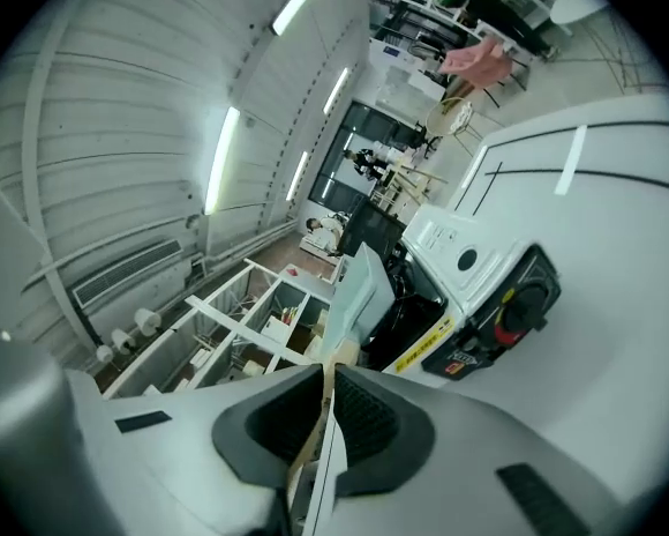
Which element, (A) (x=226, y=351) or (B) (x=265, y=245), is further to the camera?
(B) (x=265, y=245)

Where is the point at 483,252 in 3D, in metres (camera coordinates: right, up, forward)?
(0.127, 0.015, 0.123)

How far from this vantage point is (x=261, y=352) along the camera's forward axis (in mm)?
1828

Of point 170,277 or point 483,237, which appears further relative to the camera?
point 170,277

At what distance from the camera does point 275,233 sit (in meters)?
4.03

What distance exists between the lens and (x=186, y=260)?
5.636ft

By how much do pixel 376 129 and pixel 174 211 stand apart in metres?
4.61

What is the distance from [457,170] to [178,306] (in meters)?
4.23

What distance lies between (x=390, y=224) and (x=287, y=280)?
56.46 inches

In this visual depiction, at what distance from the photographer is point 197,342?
1443 mm

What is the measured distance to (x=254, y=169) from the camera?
2.65 m

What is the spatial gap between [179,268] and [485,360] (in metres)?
2.48

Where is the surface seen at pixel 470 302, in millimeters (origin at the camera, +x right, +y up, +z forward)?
(104, -25, 113)

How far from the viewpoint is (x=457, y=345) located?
11.2 centimetres

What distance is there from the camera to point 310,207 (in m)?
4.49

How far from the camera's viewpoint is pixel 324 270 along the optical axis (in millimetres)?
4222

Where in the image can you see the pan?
(358, 296)

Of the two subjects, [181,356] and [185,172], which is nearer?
[181,356]
